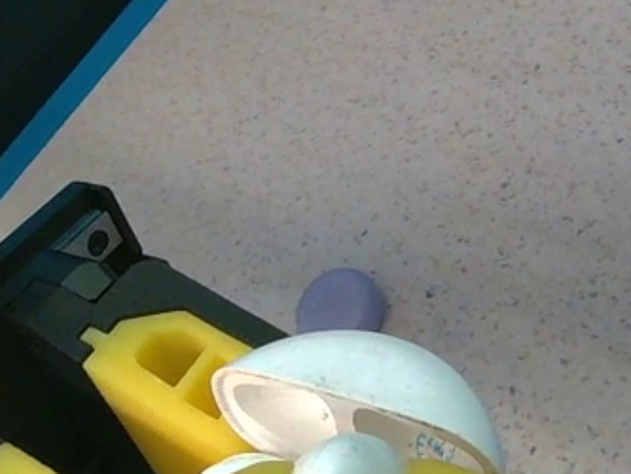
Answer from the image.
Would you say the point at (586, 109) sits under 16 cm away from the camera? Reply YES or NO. NO.
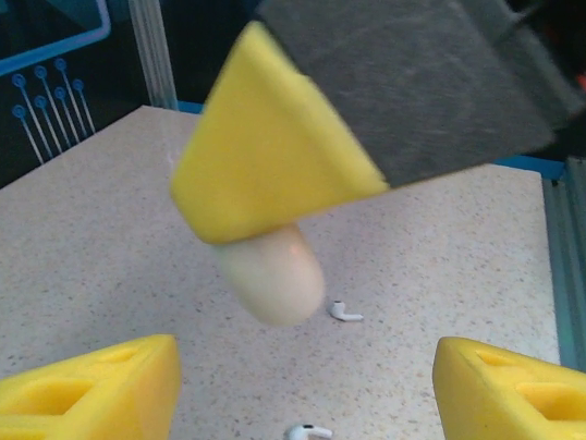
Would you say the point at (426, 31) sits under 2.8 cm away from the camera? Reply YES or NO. NO.
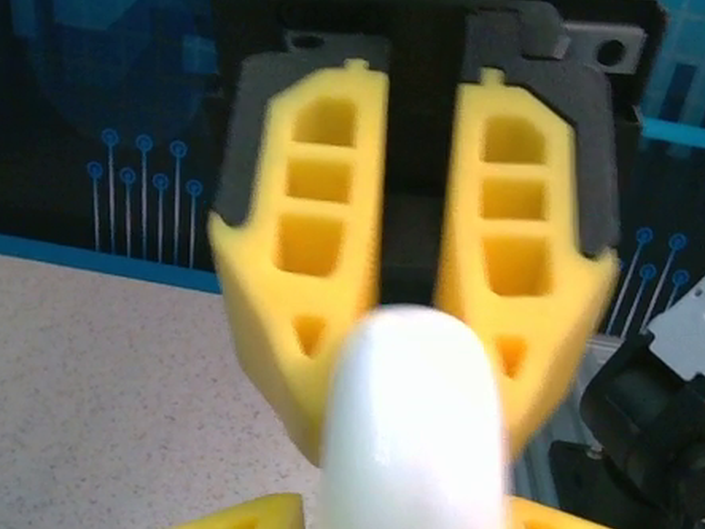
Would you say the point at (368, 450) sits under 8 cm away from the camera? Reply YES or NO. YES.
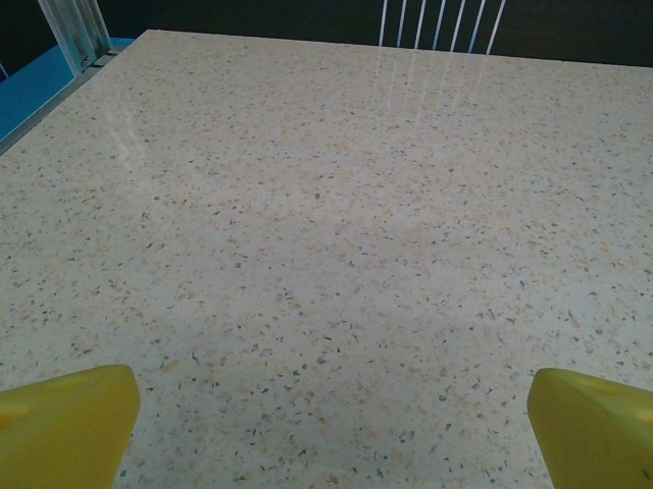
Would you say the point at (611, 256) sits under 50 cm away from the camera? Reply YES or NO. YES.
